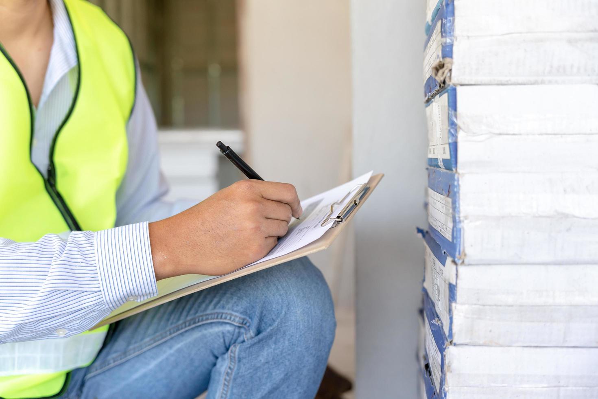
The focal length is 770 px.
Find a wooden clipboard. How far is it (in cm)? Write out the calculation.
Location: (265, 264)
Edge pixels: (91, 329), (383, 176)
Apparent span = √((383 − 91)² + (329 − 176)²) = 330 px
Physical span ≈ 31.2 cm
Depth = focal length × physical span ÷ apparent span = 770 × 31.2 ÷ 330 = 72.8 cm
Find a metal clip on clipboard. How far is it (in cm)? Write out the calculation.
Location: (347, 207)
Edge pixels: (323, 226), (367, 185)
Apparent span = √((367 − 323)² + (226 − 185)²) = 60 px
Physical span ≈ 5.8 cm
Depth = focal length × physical span ÷ apparent span = 770 × 5.8 ÷ 60 = 74.4 cm
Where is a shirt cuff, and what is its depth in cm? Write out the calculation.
Location: (125, 264)
Edge pixels: (123, 226), (128, 300)
Apparent span = √((128 − 123)² + (300 − 226)²) = 74 px
Physical span ≈ 7.1 cm
Depth = focal length × physical span ÷ apparent span = 770 × 7.1 ÷ 74 = 73.9 cm
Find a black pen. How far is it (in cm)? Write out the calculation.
Location: (238, 161)
Edge pixels: (217, 142), (262, 179)
Apparent span = √((262 − 217)² + (179 − 142)²) = 58 px
Physical span ≈ 6.0 cm
Depth = focal length × physical span ÷ apparent span = 770 × 6.0 ÷ 58 = 79.7 cm
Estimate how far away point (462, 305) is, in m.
0.700
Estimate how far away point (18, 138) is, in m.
0.817
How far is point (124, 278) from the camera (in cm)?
73.5
